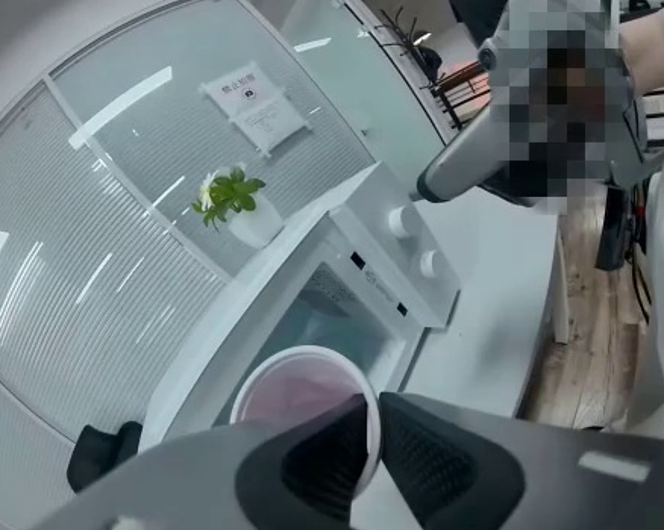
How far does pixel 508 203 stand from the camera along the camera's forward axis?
0.407 m

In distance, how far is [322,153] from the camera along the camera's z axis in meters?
1.242

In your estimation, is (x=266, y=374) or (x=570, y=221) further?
(x=570, y=221)

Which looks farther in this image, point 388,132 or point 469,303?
point 388,132

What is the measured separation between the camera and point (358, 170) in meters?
1.366

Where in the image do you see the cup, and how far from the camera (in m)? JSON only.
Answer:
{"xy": [297, 391], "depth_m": 0.123}

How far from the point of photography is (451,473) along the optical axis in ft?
0.163

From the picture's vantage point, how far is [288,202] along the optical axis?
1.147 metres

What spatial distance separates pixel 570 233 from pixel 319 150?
1.550 metres

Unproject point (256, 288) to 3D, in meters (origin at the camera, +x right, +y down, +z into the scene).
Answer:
(-0.072, 0.022, 0.220)

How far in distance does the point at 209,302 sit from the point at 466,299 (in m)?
0.970

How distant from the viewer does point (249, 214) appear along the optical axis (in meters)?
0.346

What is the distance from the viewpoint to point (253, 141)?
1059 millimetres

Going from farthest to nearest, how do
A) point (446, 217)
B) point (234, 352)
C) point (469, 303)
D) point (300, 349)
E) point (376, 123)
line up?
point (376, 123), point (446, 217), point (469, 303), point (234, 352), point (300, 349)

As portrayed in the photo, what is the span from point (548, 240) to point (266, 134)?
1.228m

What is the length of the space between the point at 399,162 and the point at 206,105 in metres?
1.335

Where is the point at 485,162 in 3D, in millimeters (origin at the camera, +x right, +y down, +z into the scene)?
(81, -58, 102)

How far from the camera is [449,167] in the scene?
0.366 ft
